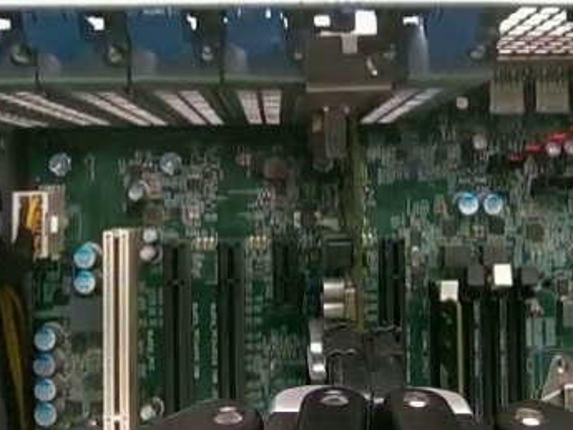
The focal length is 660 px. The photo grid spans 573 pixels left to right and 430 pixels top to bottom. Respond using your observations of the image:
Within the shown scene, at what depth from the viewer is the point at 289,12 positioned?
0.138 m

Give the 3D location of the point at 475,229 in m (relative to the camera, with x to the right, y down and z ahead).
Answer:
(0.074, 0.006, 0.252)

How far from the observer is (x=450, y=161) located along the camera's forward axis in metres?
0.252

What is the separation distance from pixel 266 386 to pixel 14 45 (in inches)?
6.30

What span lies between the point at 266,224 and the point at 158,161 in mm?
48

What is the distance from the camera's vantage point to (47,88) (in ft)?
0.497

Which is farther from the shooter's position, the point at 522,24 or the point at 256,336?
the point at 256,336

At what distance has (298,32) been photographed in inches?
5.54

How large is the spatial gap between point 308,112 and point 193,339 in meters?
0.102

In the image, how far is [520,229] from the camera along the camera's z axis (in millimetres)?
254

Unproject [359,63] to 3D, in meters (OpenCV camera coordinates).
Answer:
(0.016, -0.034, 0.144)

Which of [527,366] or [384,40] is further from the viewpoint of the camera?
[527,366]

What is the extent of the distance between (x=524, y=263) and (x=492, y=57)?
0.131 metres

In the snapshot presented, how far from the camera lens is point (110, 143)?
251 millimetres

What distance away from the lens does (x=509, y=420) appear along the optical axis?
10.4cm

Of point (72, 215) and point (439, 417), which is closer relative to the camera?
point (439, 417)

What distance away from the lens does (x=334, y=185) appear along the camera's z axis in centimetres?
25.2
